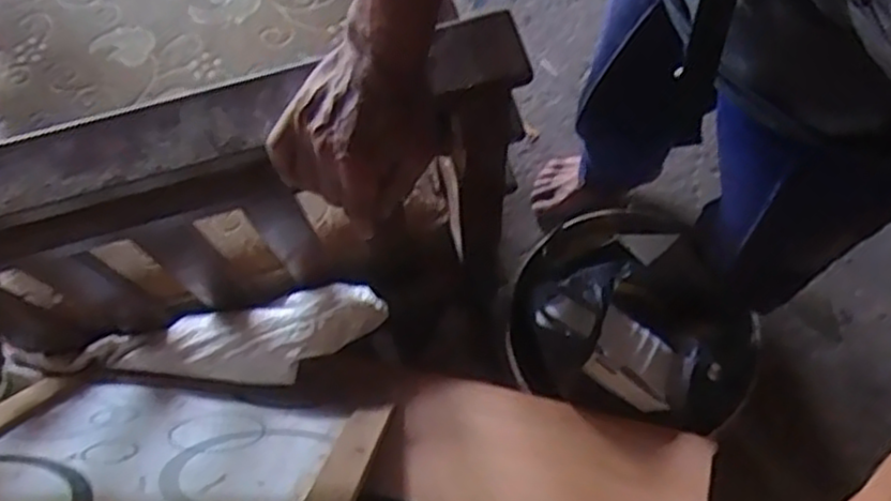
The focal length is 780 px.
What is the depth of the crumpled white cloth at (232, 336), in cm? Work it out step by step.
Edge pixels: (108, 366), (386, 305)
True span ≈ 32.3 cm
Span in the image = sqrt((386 - 108)^2 + (366 - 305)^2) = 285 px
Distance = focal length * true span / span in the image = 780 * 32.3 / 285 = 88.4 cm
